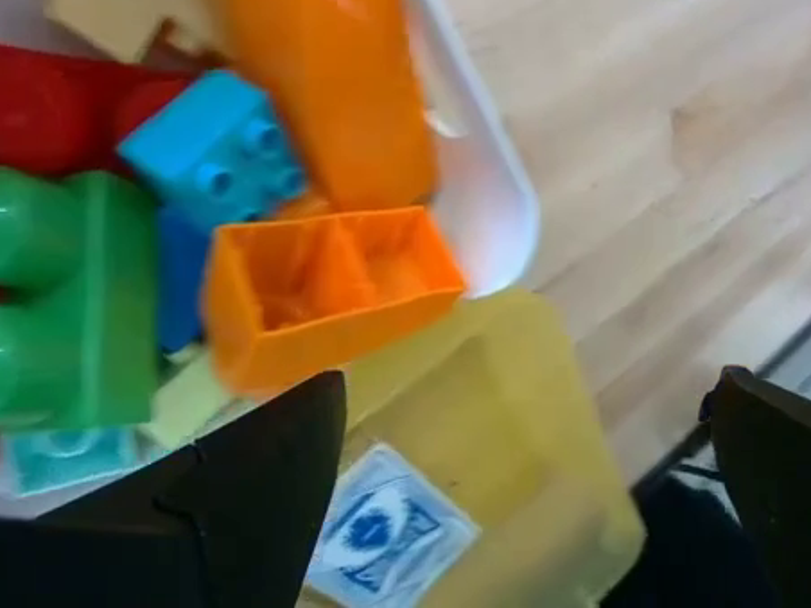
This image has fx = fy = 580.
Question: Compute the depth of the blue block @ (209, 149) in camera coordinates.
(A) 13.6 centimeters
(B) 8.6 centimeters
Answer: (A) 13.6 centimeters

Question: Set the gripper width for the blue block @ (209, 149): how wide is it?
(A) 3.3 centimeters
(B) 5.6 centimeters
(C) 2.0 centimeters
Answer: (A) 3.3 centimeters

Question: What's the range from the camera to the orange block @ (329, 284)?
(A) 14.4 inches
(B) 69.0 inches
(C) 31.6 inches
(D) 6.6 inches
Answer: (D) 6.6 inches

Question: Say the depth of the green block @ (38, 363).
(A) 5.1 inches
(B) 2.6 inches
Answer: (A) 5.1 inches

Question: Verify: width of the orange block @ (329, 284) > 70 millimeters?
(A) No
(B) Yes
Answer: (A) No

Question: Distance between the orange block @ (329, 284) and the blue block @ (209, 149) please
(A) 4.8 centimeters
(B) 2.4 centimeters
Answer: (A) 4.8 centimeters

